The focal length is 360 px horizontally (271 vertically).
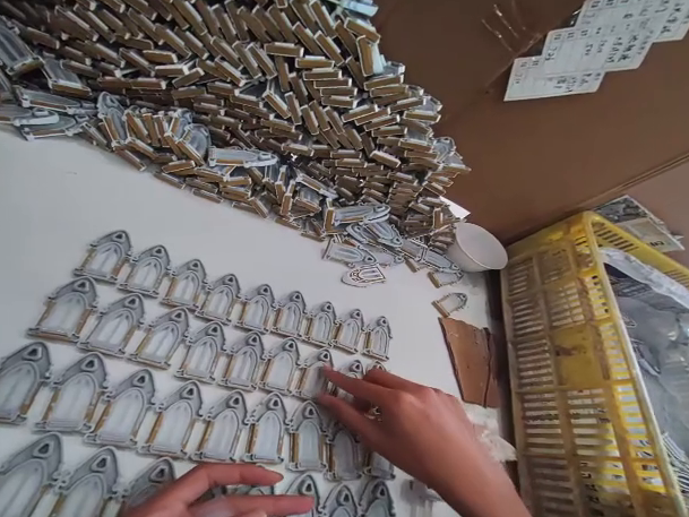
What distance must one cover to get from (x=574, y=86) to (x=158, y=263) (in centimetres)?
49.7

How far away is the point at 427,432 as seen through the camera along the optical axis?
0.253 m

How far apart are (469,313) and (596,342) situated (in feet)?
0.547

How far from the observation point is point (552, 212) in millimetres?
613

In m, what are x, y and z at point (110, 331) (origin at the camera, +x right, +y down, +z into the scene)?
(-0.194, 0.079, 0.263)

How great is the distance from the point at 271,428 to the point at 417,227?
413 millimetres

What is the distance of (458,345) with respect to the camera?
494 millimetres

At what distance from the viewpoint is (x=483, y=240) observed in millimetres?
643

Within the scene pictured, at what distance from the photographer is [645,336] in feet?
2.471

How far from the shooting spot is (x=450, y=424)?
266mm

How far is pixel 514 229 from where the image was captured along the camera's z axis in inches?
26.32

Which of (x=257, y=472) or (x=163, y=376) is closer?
(x=257, y=472)

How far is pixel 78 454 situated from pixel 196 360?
0.121m

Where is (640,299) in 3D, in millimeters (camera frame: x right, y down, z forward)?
(567, 117, 767)

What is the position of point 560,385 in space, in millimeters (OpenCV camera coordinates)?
(255, 203, 428)

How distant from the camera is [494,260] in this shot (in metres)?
0.619

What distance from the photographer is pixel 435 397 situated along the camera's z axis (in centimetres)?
28.5

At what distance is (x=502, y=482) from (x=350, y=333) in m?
0.224

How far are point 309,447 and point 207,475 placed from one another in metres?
0.114
